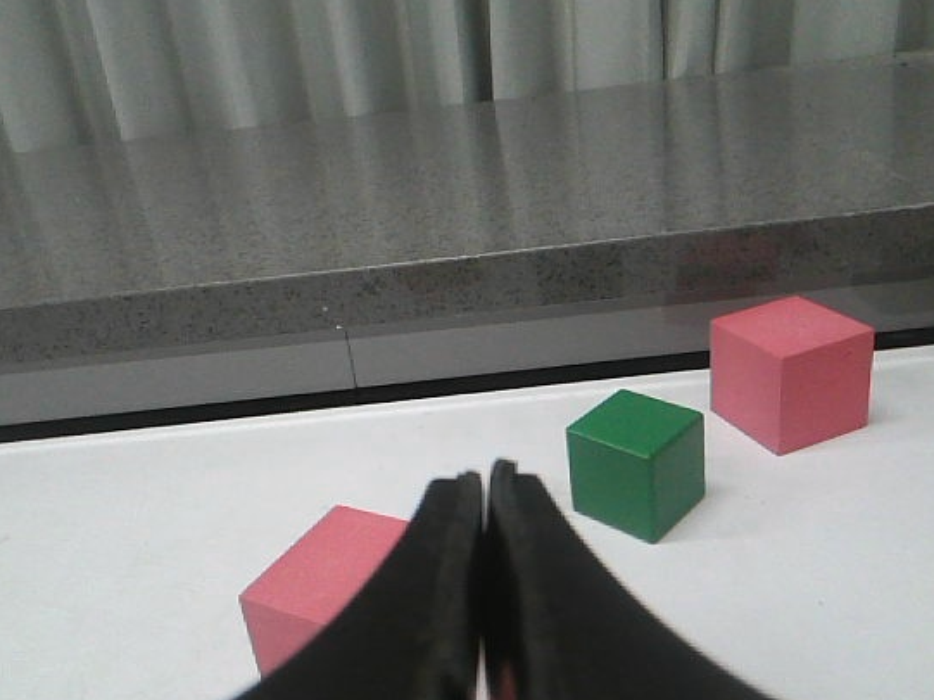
Prompt: Moving the pink cube @ 789,356 horizontally to reach the green cube @ 637,446: right or left?
Response: Left.

Prompt: Is the green cube @ 637,446 more than 10 cm wide?
Response: Nope.

